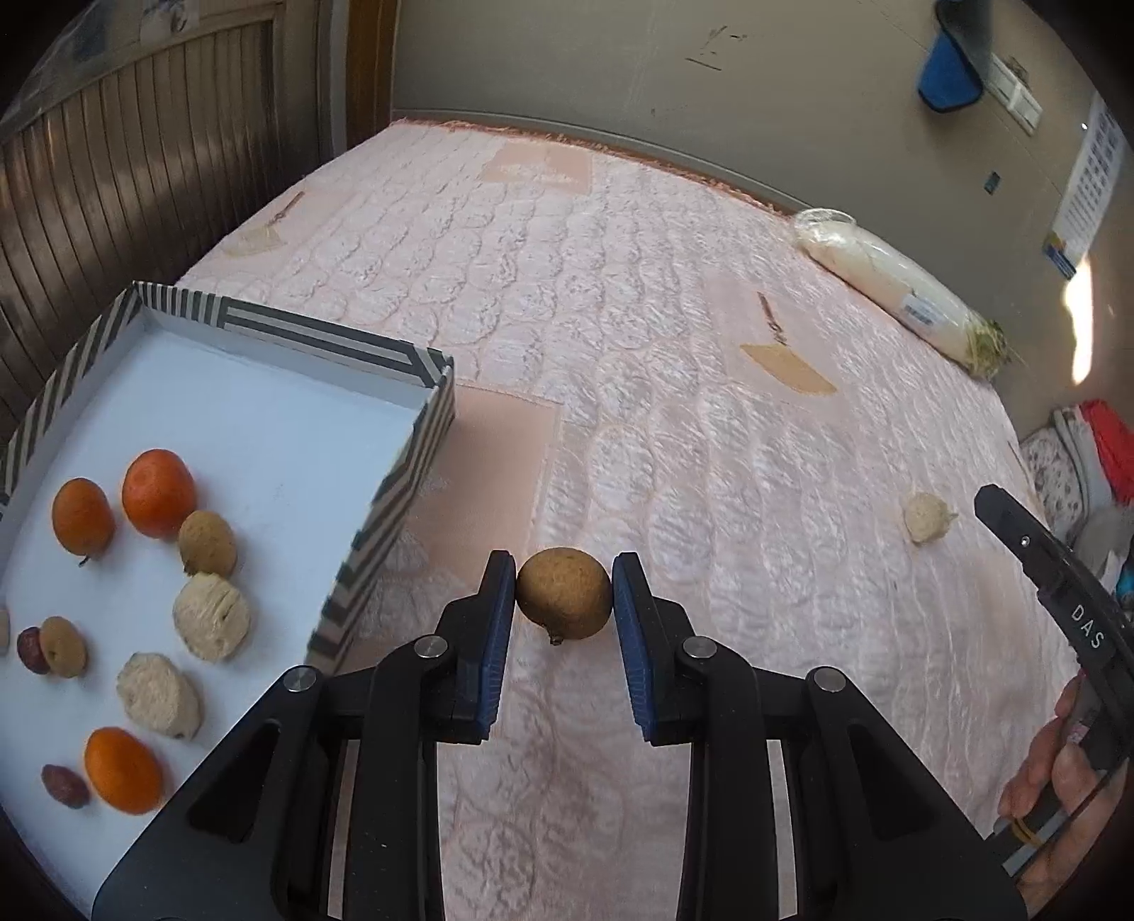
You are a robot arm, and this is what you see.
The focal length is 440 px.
- Which way along the image's horizontal axis does the tray at <309, 430> need to go to meet the round brown fruit at <565, 593>? Reply with left or right.
= right
- If the tray at <309, 430> is your reference, is the round brown fruit at <565, 593> up or down in this image?
= down
- With an aperture of 4cm, is the gripper too narrow for the round brown fruit at <565, 593>? True or false?
= False.
